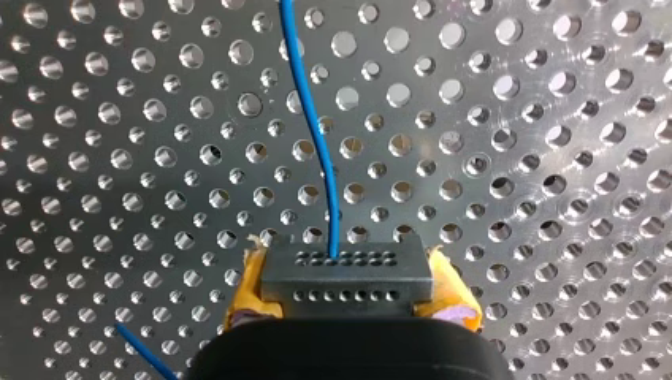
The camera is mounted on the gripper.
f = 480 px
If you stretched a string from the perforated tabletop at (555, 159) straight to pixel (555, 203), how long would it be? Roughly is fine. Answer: 0.02 m
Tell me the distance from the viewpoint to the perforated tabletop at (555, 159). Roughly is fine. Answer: 0.19 m
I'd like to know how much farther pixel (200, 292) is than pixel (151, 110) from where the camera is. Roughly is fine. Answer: 0.03 m
